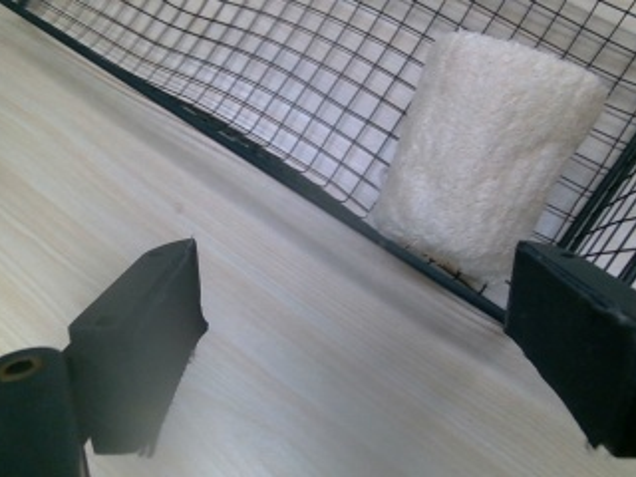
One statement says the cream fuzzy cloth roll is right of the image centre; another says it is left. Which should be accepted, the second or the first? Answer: the first
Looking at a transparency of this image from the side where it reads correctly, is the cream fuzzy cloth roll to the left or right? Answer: right
